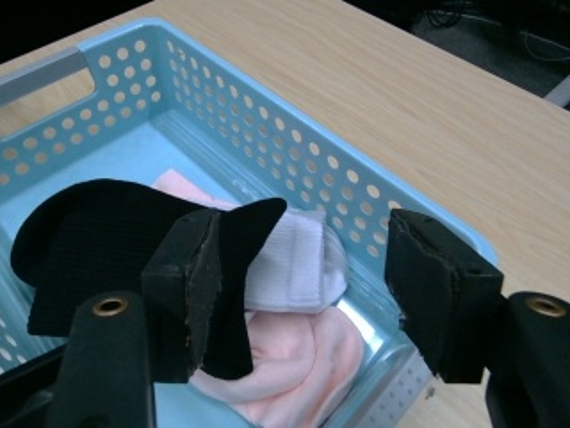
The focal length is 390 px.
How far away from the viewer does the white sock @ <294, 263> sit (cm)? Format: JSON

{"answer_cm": 23.7}

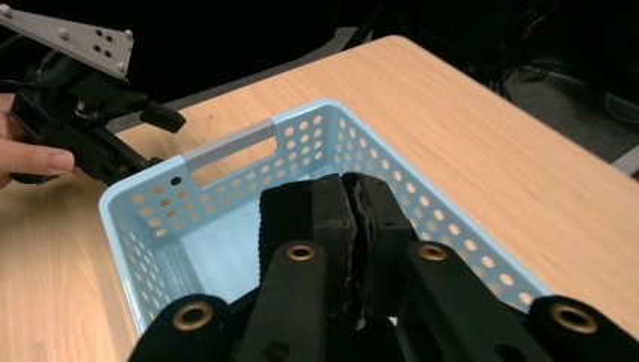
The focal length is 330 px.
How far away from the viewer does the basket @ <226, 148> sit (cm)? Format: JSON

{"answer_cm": 26.9}

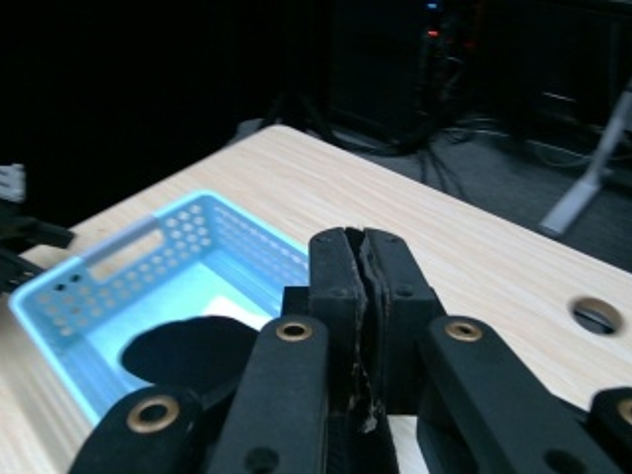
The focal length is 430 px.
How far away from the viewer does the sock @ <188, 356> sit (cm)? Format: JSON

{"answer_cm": 37.0}

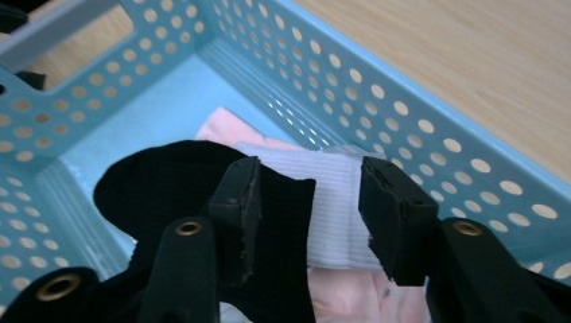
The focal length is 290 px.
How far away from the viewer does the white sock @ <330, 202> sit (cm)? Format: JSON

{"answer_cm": 17.6}

